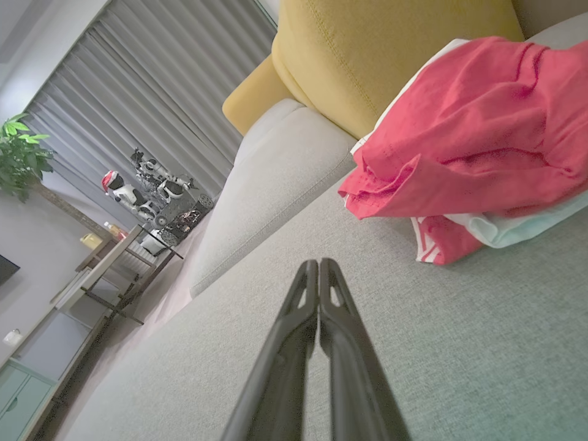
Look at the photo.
Query: Estimate the camera's range to the surface at (185, 206).
Result: Looks like 3.569 m.
Query: Which is farther away in this picture, the surface at (301, 316) or the surface at (98, 48)?
Result: It's the surface at (98, 48).
Query: Distance from the surface at (185, 206) to the surface at (397, 64)?
Result: Approximately 3.371 m.
Query: The surface at (182, 250): how much farther than the surface at (512, 405)?
Result: Estimated 2.850 m.
Query: How long would a straight line from the surface at (301, 316) to the surface at (98, 48) be?
Result: Estimated: 4.314 m.
Query: Camera-to-surface at (438, 370) range?
Result: The surface at (438, 370) sits about 0.151 m away.
Query: What's the depth to the surface at (397, 64)?
Result: Roughly 0.504 m from the viewpoint.
